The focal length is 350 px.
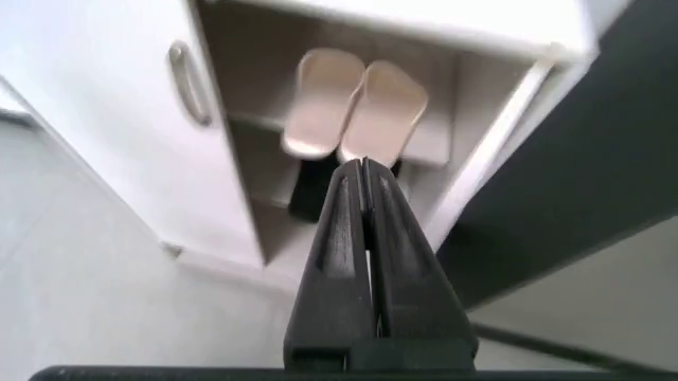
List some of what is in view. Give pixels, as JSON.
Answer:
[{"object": "white slippers", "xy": [355, 106]}]

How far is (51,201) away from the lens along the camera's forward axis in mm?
951

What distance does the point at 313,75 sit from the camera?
1.519 feet

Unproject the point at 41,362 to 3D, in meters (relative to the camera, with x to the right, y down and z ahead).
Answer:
(-0.643, 0.379, 0.752)

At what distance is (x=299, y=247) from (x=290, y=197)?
250 mm

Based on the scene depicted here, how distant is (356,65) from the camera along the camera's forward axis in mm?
454

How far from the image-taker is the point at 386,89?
44.6 cm

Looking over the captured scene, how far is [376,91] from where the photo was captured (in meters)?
0.45

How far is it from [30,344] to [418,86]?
98.0 cm

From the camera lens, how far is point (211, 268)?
0.88 m

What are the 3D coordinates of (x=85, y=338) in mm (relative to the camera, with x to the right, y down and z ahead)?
(-571, 339, 781)

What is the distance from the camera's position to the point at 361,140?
0.42 meters

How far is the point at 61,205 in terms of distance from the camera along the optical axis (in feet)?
3.11

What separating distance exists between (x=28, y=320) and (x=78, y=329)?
0.406ft

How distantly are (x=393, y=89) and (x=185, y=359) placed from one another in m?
0.73
